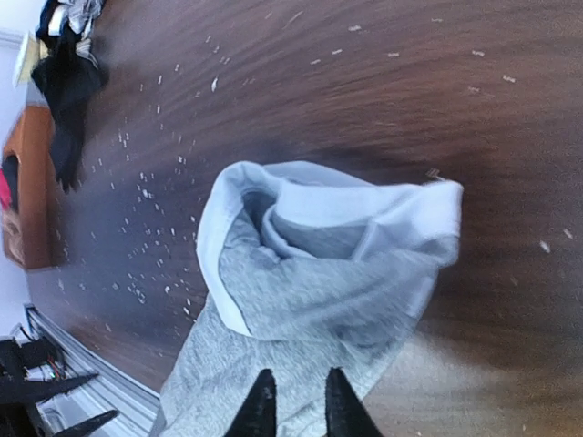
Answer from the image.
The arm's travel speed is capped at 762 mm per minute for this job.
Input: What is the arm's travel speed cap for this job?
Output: 762 mm per minute
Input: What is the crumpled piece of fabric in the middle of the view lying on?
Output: a dark brown wooden surface
Input: Please report the distance between the lens and the grey underwear seen at 311,300.
Output: 11.3 cm
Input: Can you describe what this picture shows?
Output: A crumpled grey cloth item with a paler band lies on a scuffed brown wooden surface, with dark gripper tips at the bottom edge and other items blurred at the left.
